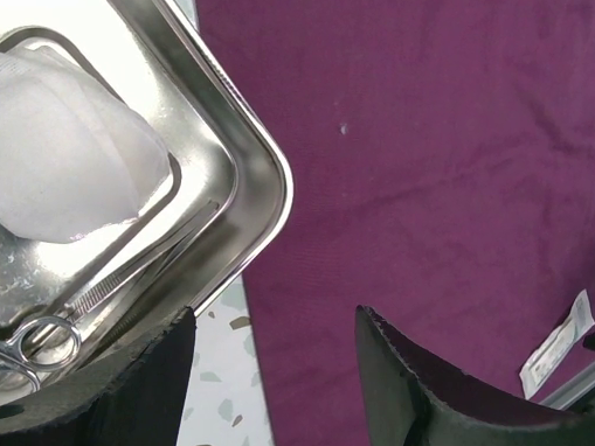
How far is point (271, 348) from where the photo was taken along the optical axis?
286 mm

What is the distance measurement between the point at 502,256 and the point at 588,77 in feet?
0.565

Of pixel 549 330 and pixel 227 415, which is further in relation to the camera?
pixel 549 330

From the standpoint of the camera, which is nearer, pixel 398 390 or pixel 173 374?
pixel 398 390

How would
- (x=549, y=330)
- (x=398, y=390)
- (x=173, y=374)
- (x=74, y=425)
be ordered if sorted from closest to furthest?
(x=74, y=425), (x=398, y=390), (x=173, y=374), (x=549, y=330)

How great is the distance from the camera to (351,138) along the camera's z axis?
0.278 metres

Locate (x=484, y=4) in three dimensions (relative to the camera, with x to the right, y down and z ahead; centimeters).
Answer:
(12.6, -14.8, 30.8)

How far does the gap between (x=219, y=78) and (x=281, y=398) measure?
21.1cm

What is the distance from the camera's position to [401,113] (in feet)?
0.966

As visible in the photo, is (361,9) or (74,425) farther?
(361,9)

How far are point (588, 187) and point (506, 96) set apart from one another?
169mm

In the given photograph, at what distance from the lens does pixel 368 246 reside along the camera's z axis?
0.308m

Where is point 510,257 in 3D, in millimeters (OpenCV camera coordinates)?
(189, 31, 400)

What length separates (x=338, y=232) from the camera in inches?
11.46

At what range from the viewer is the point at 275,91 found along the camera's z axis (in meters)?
0.245

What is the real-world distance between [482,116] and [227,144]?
0.660ft

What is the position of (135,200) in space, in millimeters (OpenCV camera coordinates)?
(-72, -10, 202)

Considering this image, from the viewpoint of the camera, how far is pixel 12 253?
7.79 inches

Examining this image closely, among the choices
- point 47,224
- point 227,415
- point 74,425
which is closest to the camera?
point 74,425

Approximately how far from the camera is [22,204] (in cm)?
17.8

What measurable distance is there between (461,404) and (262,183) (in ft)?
0.559

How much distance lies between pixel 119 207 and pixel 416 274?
22.4 centimetres

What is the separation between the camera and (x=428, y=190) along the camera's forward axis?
1.065ft
